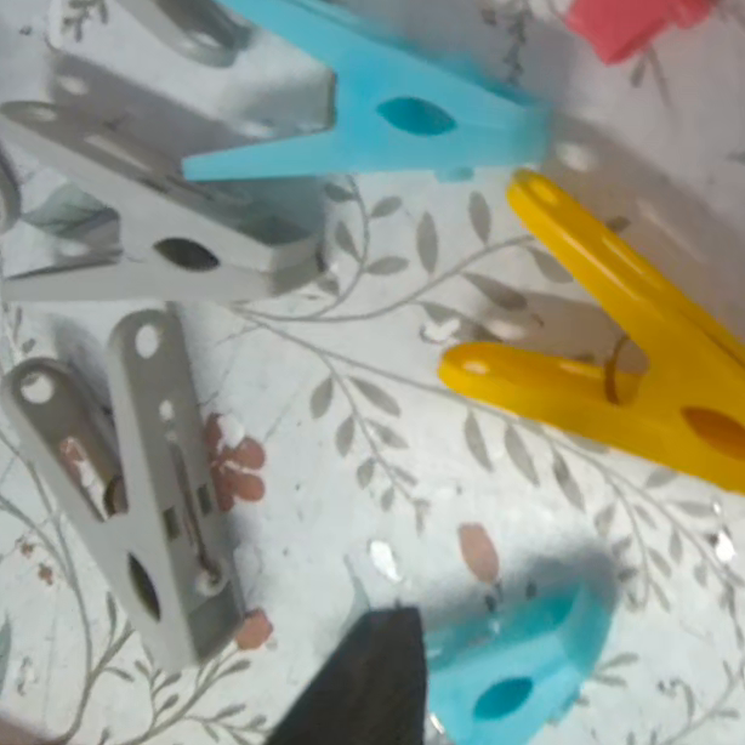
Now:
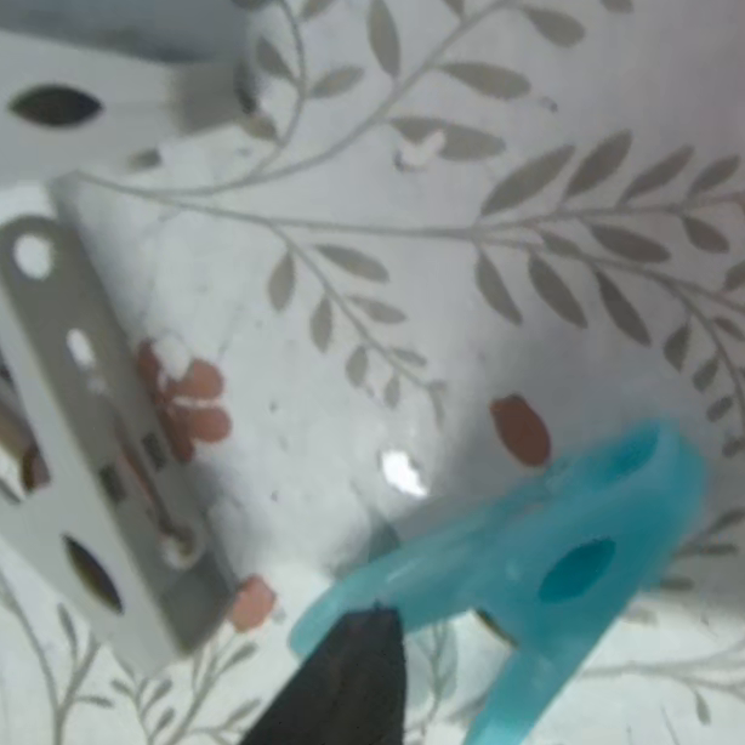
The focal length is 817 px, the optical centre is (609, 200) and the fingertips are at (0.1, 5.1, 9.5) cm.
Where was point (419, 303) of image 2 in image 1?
[419, 438]
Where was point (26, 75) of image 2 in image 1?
[172, 229]
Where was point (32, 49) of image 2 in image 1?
[180, 213]
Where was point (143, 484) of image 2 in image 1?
[192, 526]
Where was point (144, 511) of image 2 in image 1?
[190, 547]
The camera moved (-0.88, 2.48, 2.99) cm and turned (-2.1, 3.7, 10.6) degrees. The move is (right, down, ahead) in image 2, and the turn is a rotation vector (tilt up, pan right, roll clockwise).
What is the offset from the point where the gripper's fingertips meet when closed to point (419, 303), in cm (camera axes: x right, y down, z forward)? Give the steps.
Match in image 1: (419, 438)
Lens distortion: small, but non-square pixels can throw off triangulation
Depth by eye ≈ 10.0 cm
Right of the camera = (x - centre x) × depth / focal length = (419 - 609) × 10.0 / 817 = -2.3 cm
Down from the camera = (y - centre y) × depth / focal length = (303 - 200) × 10.0 / 817 = 1.3 cm
From the fingertips = (right, down, depth) - fingertips = (-2.3, 1.3, 10.0) - (0.1, 5.1, 9.5) = (-2.4, -3.8, 0.5) cm
Would closing now pinch that exact spot? no
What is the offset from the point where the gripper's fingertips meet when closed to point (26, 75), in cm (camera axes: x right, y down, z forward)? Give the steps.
Match in image 1: (172, 229)
Lens distortion: small
Corrected for the turn = (172, 229) rotated by (2.1, -3.7, -10.6) degrees = (114, 287)
Parallax in y = 287 - 75 = 212 px
Pixels from centre = 287 - 200 = 87 px
Depth = (focal length × move down - pixels from centre × move ahead) / parallax = (817 × 2.48 - 87 × 2.99) / 212 = (2026.16 - 260.13) / 212 = 1766.03 / 212 = 8.3 cm
Right of the camera = (x - centre x) × depth / focal length = (26 - 609) × 8.3 / 817 = -5.9 cm
Down from the camera = (y - centre y) × depth / focal length = (75 - 200) × 8.3 / 817 = -1.3 cm
From the fingertips = (right, down, depth) - fingertips = (-5.9, -1.3, 8.3) - (0.1, 5.1, 9.5) = (-6.0, -6.4, -1.2) cm
Would closing now pinch that exact spot? no
